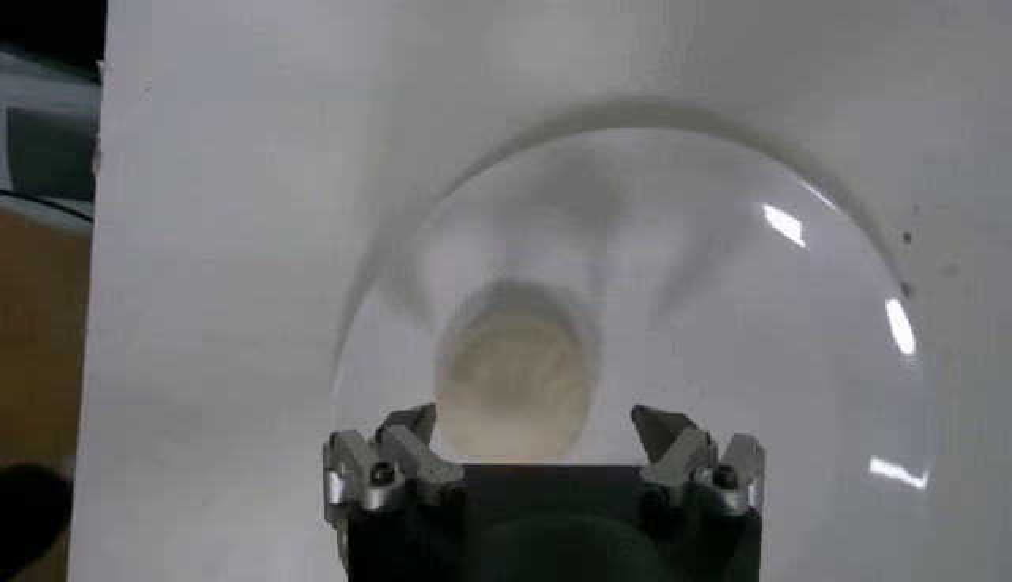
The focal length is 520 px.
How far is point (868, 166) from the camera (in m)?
0.291
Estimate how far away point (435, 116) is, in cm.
27.6
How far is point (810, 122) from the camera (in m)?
0.288
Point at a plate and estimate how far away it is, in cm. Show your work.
Position in the image: (721, 283)
Endpoints: (406, 238), (932, 427)
Apparent size = √((932 - 406)² + (427 - 238)²) = 559 px
Real size ≈ 31.7 cm
Distance from the camera = focal length × real size / apparent size = 520 × 31.7 / 559 = 29.5 cm
